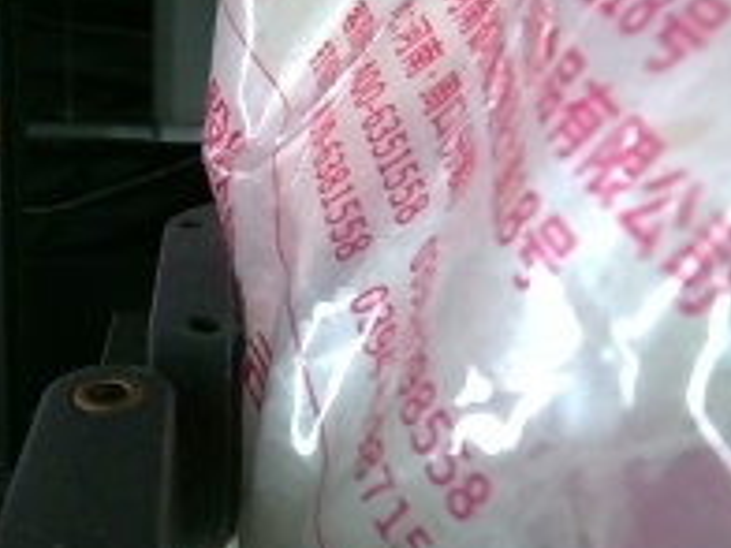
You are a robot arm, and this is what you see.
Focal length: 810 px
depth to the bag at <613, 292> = 6.0 centimetres
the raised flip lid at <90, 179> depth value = not in view
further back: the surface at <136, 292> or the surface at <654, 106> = the surface at <136, 292>
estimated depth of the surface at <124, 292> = 161.7 centimetres
